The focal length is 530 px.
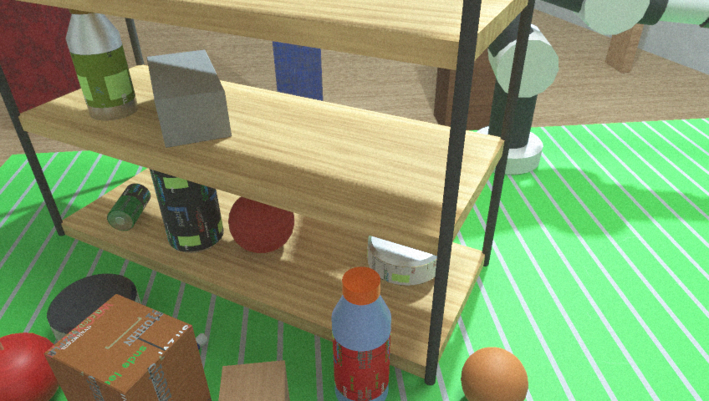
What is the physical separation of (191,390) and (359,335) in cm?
13.3

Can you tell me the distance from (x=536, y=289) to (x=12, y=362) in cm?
51.3

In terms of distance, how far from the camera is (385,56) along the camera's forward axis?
0.344 meters

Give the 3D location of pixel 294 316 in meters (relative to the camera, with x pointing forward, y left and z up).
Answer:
(0.539, 0.061, -0.119)

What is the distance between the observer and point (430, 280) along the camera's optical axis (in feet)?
1.881

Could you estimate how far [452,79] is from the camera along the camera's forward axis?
2.402 metres

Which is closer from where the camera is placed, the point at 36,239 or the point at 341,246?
the point at 341,246

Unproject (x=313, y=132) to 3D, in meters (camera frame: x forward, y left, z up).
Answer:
(0.550, 0.043, 0.071)

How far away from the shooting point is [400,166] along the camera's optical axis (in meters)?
0.490

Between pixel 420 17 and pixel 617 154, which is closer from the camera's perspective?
pixel 420 17

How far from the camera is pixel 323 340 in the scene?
533 mm

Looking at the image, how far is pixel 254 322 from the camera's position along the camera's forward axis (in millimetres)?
553

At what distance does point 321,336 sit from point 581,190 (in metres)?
0.451

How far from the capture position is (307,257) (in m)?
0.613

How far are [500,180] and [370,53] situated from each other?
0.869ft

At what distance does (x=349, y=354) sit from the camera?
0.425m

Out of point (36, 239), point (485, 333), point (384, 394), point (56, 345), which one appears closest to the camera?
point (56, 345)
